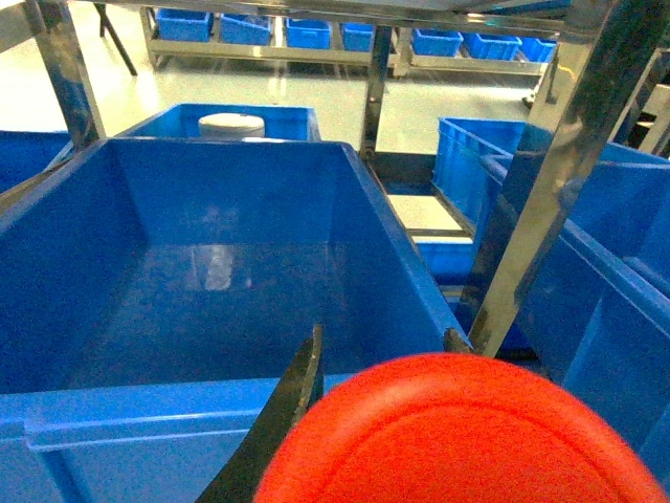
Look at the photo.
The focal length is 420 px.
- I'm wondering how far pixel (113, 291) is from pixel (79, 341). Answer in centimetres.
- About 10 cm.
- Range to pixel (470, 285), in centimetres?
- About 39 cm.
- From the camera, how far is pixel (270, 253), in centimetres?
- About 66 cm.
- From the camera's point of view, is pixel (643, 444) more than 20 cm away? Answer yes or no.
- Yes.
